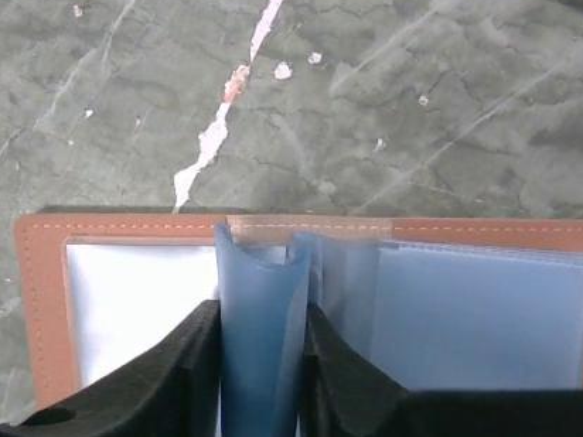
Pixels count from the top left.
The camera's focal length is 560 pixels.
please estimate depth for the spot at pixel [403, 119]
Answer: 14.2 cm.
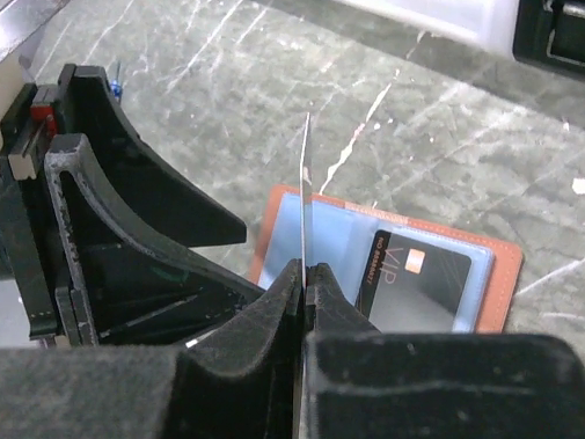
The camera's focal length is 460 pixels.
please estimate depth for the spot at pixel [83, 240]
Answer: 18.2 cm.
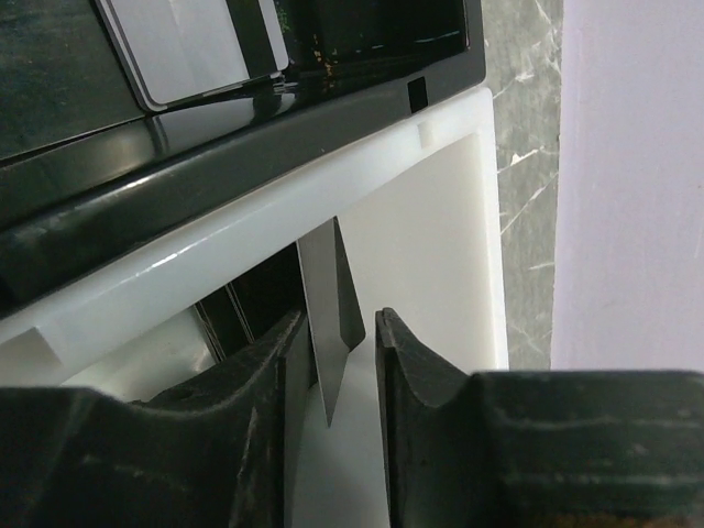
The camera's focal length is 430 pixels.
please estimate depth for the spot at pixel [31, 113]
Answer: 10.7 cm.
